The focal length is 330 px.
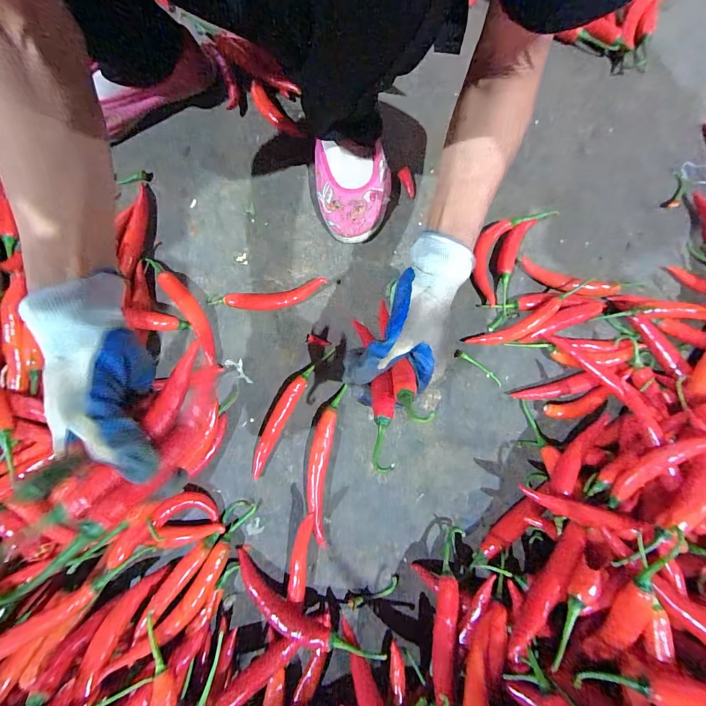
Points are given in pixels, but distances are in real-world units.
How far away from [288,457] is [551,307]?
0.35m

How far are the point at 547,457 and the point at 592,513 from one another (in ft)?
0.23

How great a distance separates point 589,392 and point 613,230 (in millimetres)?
236

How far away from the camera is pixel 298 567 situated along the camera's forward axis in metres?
0.34

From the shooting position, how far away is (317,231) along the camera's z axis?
1.450 ft

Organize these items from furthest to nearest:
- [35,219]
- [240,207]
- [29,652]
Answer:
[240,207], [29,652], [35,219]

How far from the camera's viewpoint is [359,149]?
41.1 centimetres

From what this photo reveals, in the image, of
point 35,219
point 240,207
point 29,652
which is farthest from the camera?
point 240,207

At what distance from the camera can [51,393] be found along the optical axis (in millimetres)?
216

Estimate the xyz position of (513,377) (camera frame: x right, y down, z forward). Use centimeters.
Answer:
(19.3, 3.0, 40.1)

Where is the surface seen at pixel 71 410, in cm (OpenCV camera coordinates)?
(-17.8, 3.7, 21.2)

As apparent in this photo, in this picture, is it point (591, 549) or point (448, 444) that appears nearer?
point (591, 549)

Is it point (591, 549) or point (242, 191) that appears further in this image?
point (242, 191)

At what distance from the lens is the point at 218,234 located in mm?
441

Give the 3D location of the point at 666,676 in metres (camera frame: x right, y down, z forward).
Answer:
(0.231, 0.239, 0.247)

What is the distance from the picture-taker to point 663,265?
1.436ft

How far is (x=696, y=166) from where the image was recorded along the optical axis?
467mm

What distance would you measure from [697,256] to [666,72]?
0.31 meters

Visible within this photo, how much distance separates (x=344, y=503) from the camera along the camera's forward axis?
369 mm

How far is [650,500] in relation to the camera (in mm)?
313

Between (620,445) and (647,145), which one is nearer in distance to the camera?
(620,445)

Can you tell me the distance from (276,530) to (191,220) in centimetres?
40.0

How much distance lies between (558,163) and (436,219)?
12.01 inches
